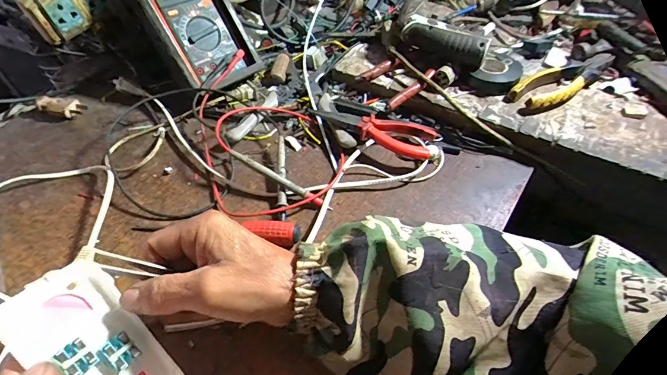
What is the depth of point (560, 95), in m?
0.483
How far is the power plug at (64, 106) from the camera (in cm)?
50.7
